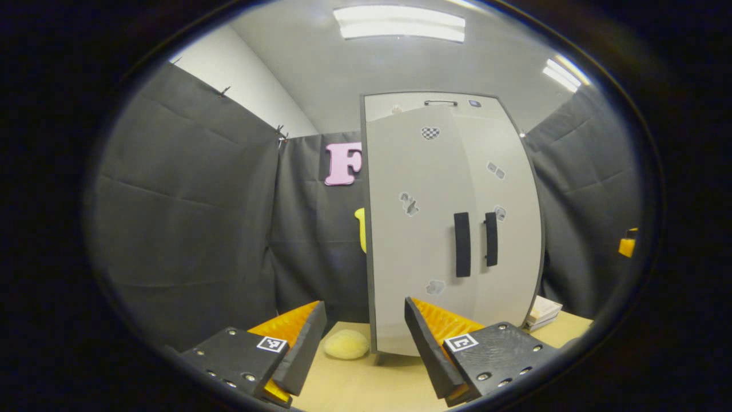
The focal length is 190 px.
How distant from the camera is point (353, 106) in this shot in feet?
6.299

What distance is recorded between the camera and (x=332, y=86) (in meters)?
1.617

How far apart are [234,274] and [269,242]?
0.894ft

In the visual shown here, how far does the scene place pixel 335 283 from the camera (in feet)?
2.454

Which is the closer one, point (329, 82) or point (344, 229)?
point (344, 229)

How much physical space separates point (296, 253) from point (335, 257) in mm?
184

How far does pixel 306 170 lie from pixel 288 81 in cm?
174.5

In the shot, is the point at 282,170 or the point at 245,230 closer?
the point at 245,230

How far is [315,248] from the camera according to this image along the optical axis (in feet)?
2.576

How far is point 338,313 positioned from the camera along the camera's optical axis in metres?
0.712

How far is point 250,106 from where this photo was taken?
3.992ft

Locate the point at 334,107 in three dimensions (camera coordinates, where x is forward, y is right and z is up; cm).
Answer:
(198.9, -39.8, 146.4)

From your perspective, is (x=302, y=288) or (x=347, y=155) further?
(x=347, y=155)

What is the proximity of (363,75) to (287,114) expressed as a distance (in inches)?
39.78

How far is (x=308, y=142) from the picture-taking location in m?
0.879

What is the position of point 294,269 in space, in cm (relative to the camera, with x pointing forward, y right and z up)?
(75.2, -32.9, -31.5)

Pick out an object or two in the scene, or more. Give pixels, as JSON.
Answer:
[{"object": "grey cabinet", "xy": [451, 229]}]

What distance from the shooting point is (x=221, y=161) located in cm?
59.1
